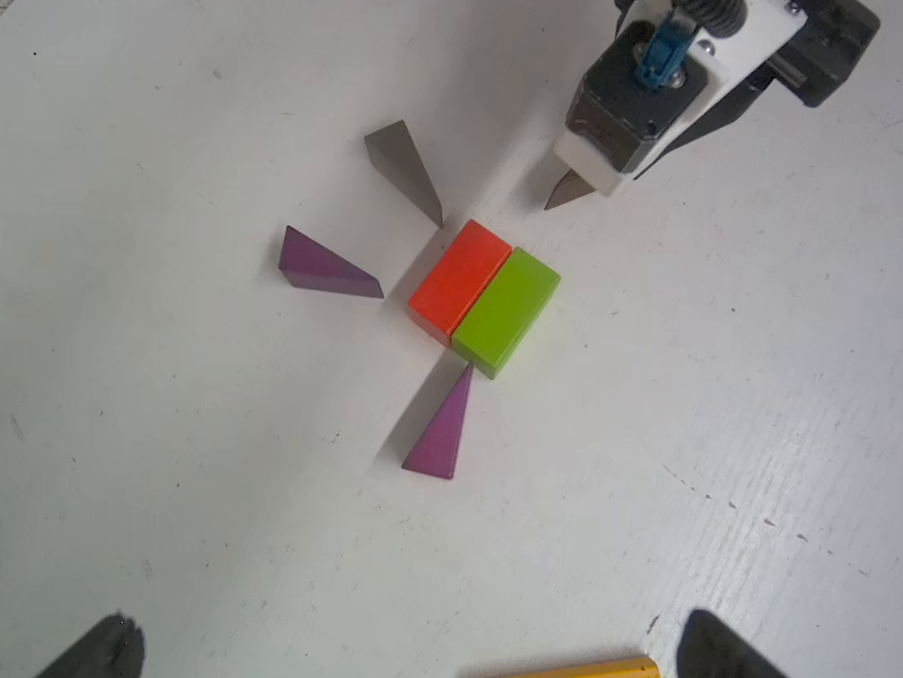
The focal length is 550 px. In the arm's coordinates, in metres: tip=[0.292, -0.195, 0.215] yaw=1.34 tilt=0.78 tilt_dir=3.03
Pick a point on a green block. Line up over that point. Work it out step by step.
Green block: pixel (513, 300)
Where the gripper would land: (458, 556)
Offset right in the image ≈ 0.035 m
Offset up in the image ≈ 0.122 m
Image right, in the arm's axes = (cos(yaw), sin(yaw)) = (cos(1.34), sin(1.34)) = (0.229, 0.973)
Image up, in the arm's axes = (-sin(yaw), cos(yaw)) = (-0.973, 0.229)
Move = offset right × image right + offset up × image up = 0.035 × (0.229, 0.973) + 0.122 × (-0.973, 0.229) = (-0.111, 0.062) m
Goal = tip + move = (0.292, -0.195) + (-0.111, 0.062) = (0.181, -0.133) m
Length of the move = √((-0.111)² + 0.062²) = 0.127 m
Lined up already (within 0.02 m)? 0.127 ≥ 0.02, so no
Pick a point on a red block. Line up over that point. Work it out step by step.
Red block: pixel (475, 255)
Where the gripper would land: (458, 556)
Offset right in the image ≈ 0.016 m
Offset up in the image ≈ 0.147 m
Image right, in the arm's axes = (cos(yaw), sin(yaw)) = (cos(1.34), sin(1.34)) = (0.229, 0.973)
Image up, in the arm's axes = (-sin(yaw), cos(yaw)) = (-0.973, 0.229)
Move = offset right × image right + offset up × image up = 0.016 × (0.229, 0.973) + 0.147 × (-0.973, 0.229) = (-0.139, 0.049) m
Goal = tip + move = (0.292, -0.195) + (-0.139, 0.049) = (0.153, -0.146) m
Length of the move = √((-0.139)² + 0.049²) = 0.147 m
Lined up already (within 0.02 m)? 0.147 ≥ 0.02, so no
